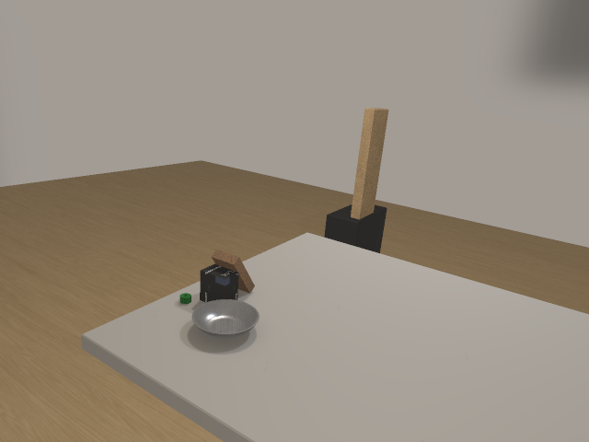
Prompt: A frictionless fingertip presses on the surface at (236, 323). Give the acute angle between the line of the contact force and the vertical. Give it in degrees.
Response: 2°

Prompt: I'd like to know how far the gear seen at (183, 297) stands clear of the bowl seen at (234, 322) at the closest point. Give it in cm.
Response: 5.6 centimetres

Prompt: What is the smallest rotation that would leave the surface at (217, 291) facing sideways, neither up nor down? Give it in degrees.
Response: 0°

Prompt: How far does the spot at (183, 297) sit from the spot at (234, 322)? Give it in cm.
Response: 12.1 centimetres

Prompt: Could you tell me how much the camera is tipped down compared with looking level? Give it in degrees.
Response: 18°

